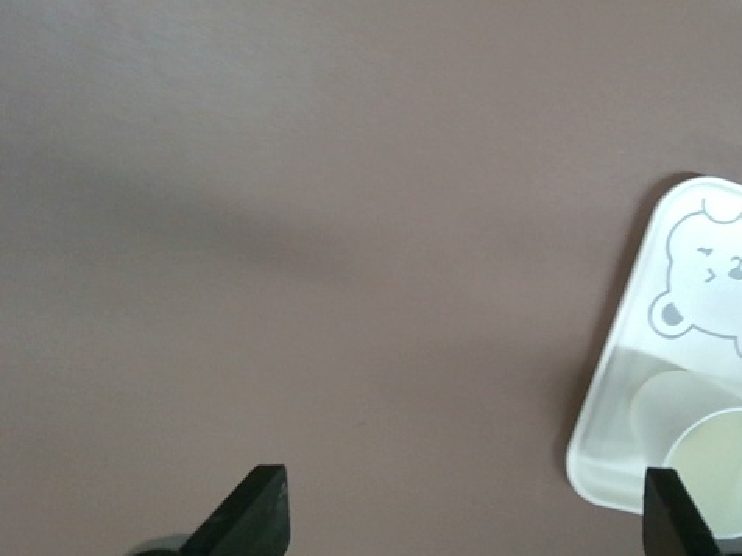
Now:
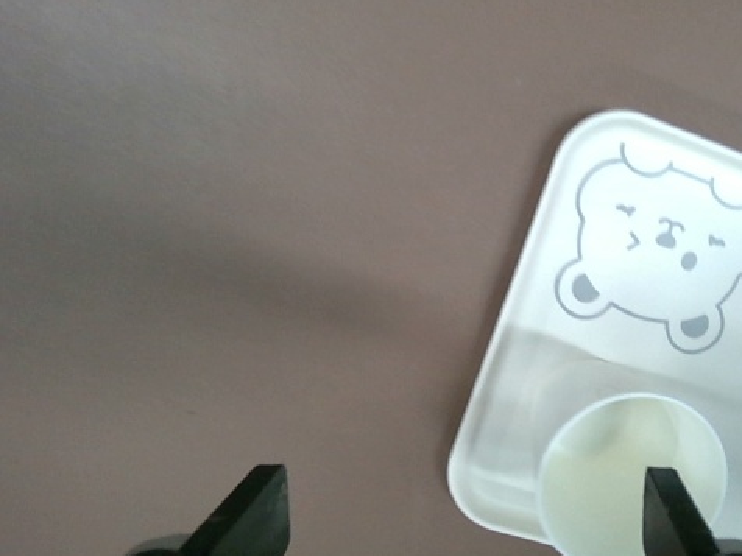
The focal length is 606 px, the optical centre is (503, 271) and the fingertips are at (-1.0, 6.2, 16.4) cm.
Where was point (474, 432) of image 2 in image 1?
[585, 430]
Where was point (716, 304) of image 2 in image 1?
out of view
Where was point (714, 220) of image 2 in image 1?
out of view
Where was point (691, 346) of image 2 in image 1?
out of view
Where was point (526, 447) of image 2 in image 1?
[626, 439]
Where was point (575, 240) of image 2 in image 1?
[665, 277]
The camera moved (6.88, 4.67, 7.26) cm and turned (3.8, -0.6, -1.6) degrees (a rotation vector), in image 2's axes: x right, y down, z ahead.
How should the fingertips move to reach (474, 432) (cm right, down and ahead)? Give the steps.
Match in image 1: (585, 430)
Lens distortion: small
With the camera's turn undone = (585, 430) rotated by (-3.8, 0.6, 1.6) degrees = (588, 476)
Disparity in x = 588 - 474 = 114 px
Pixels from centre = 588 - 503 = 85 px
Depth = (focal length × move right - pixels from centre × move ahead) / disparity = (606 × 6.88 - 85 × 7.26) / 114 = (4169.28 - 617.1) / 114 = 3552.18 / 114 = 31.2 cm
Right of the camera = (x - centre x) × depth / focal length = (474 - 503) × 31.2 / 606 = -1.5 cm
Down from the camera = (y - centre y) × depth / focal length = (432 - 271) × 31.2 / 606 = 8.3 cm
Offset = (right, down, depth) - fingertips = (-1.5, 8.3, 31.2) - (-1.0, 6.2, 16.4) = (-0.5, 2.1, 14.8) cm
Between the fingers? no
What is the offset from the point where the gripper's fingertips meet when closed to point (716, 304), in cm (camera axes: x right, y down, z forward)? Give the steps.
Match in image 1: out of view, so can't triangulate
Depth ≈ 31.5 cm
Right of the camera = (x - centre x) × depth / focal length = (716 - 503) × 31.5 / 606 = 11.1 cm
Down from the camera = (y - centre y) × depth / focal length = (304 - 271) × 31.5 / 606 = 1.7 cm
Offset = (right, down, depth) - fingertips = (11.1, 1.7, 31.5) - (-1.0, 6.2, 16.4) = (12.1, -4.5, 15.1) cm
Between the fingers? no
